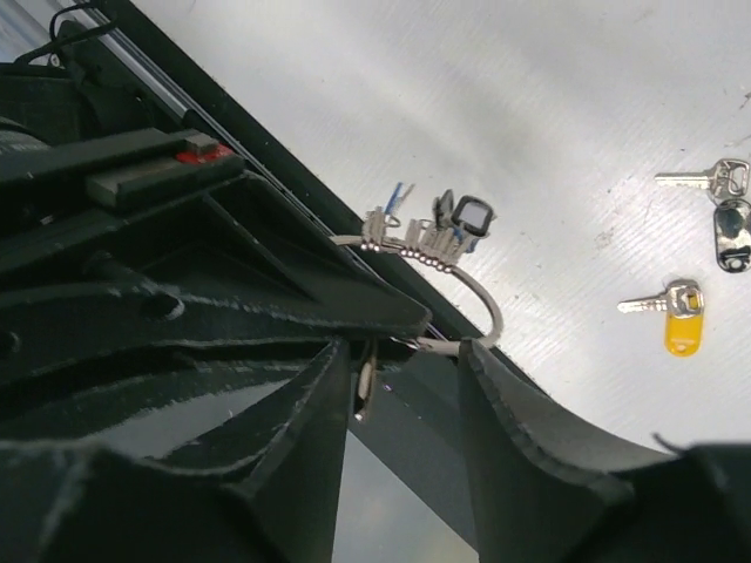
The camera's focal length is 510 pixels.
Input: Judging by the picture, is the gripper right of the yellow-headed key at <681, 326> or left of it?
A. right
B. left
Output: B. left
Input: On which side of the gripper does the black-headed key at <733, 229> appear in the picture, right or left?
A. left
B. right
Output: B. right
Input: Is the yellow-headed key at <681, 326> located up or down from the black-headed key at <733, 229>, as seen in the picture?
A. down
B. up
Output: A. down
